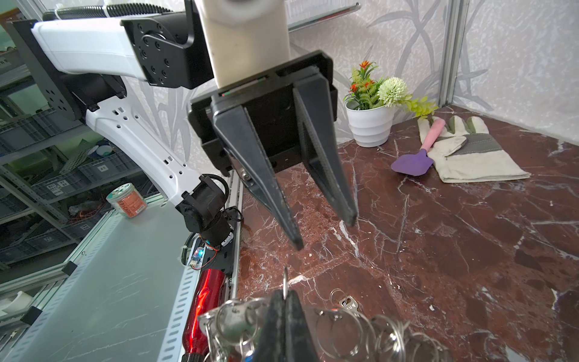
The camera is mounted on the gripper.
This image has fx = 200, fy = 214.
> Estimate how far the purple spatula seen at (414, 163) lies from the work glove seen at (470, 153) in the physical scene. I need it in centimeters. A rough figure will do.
12 cm
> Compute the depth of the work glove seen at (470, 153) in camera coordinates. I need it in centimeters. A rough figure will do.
46 cm
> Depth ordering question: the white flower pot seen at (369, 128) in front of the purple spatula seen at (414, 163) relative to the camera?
no
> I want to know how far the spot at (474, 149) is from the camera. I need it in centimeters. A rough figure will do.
46 cm
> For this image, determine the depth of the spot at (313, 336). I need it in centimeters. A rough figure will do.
16 cm
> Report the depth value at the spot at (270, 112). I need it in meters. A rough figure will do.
0.13 m
